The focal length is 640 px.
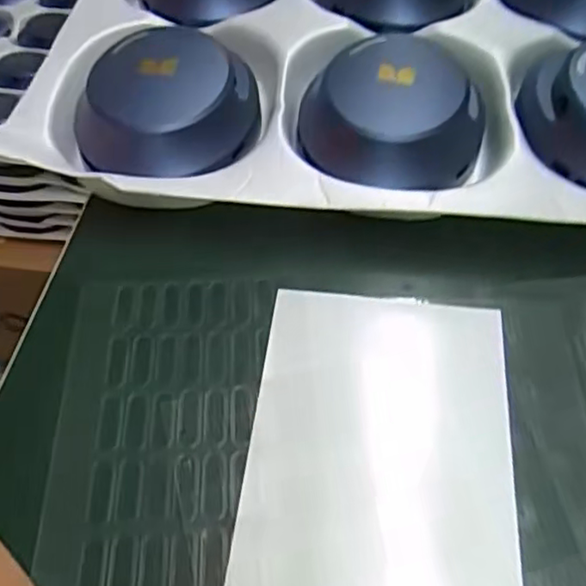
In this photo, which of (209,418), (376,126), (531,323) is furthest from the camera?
(376,126)

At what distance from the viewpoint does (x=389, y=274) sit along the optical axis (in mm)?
230

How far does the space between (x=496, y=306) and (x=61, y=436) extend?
153 mm

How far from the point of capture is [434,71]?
0.26m

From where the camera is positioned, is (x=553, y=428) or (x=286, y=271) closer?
(x=553, y=428)

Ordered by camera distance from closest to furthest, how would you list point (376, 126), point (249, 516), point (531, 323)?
point (249, 516) < point (531, 323) < point (376, 126)

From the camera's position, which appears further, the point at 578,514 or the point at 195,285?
the point at 195,285

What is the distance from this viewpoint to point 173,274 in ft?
0.78

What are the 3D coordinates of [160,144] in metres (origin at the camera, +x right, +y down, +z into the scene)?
(-0.051, -0.057, 0.245)

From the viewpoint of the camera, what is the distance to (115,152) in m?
0.25

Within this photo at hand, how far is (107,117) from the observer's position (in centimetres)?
24.9

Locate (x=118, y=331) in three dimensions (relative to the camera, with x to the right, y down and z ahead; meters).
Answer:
(-0.060, 0.013, 0.221)

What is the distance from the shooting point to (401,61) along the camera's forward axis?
0.860 feet

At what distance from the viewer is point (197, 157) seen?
0.816 feet

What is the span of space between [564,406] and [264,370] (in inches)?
3.89

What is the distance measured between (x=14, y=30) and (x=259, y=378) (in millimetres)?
955

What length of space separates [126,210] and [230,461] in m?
0.12

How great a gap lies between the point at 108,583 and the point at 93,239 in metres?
0.13

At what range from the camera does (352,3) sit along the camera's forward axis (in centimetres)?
32.6

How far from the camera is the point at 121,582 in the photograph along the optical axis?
172mm

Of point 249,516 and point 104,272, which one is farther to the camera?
point 104,272

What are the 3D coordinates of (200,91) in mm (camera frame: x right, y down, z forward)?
(-37, -80, 254)

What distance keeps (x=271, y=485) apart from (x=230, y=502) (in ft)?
0.04
